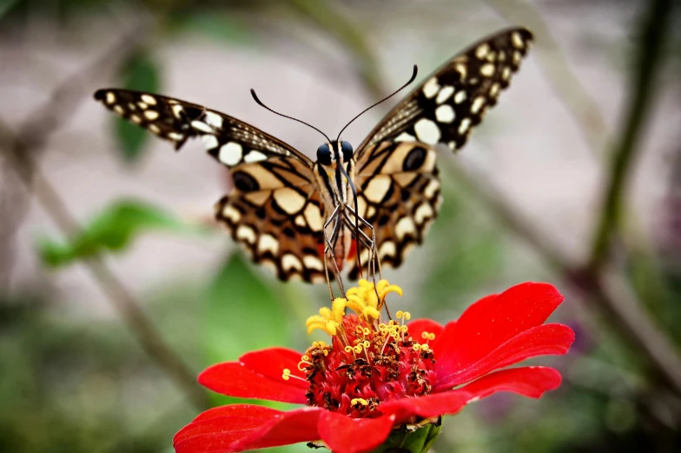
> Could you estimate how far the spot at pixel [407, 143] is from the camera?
The depth at the spot at pixel [407, 143] is 19.1 cm.
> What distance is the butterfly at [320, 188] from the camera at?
From the viewpoint of this photo, the butterfly at [320, 188] is 18.7 cm away.
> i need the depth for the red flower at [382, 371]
The photo places the red flower at [382, 371] at a depth of 15.4 cm.
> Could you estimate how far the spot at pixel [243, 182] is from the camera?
The distance from the camera to the spot at pixel [243, 182] is 19.8 cm.
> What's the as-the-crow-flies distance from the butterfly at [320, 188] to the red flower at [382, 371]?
The straight-line distance between the butterfly at [320, 188] and the red flower at [382, 371] is 4.5 cm.
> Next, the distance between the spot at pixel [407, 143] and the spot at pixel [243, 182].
A straight line from the spot at pixel [407, 143] to the spot at pixel [243, 182] would be 3.3 cm long.
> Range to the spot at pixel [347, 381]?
The camera is separated from the spot at pixel [347, 381] by 15.4 cm.
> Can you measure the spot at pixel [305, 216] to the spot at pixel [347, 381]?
distance from the spot at pixel [305, 216] to the spot at pixel [347, 381] is roughly 5.2 cm
